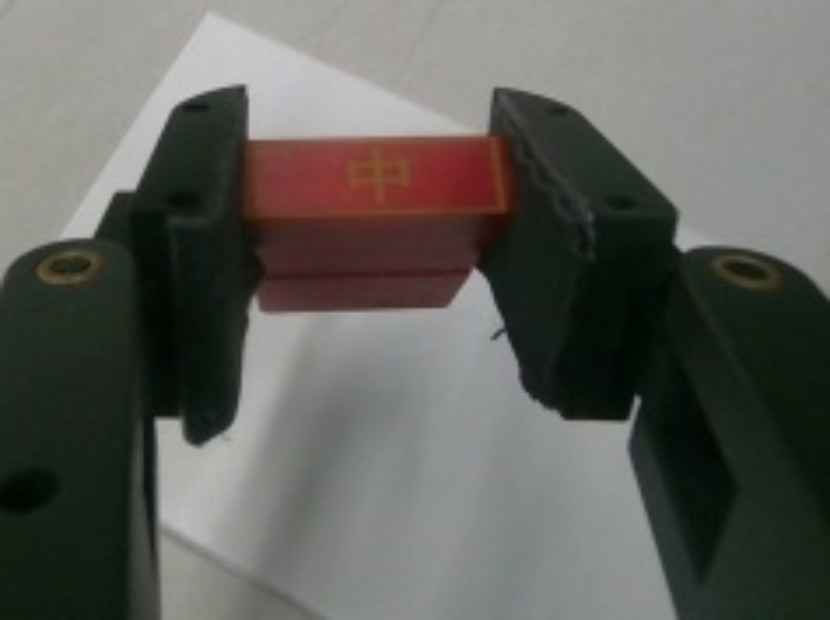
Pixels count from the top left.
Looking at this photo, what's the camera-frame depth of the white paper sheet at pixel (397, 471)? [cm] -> 15
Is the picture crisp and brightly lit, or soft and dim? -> The picture is soft and rather dim, with a grainy, slightly blurry look.
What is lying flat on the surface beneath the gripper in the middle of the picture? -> It is a sheet of plain white paper.
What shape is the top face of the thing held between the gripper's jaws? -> Roughly rectangular
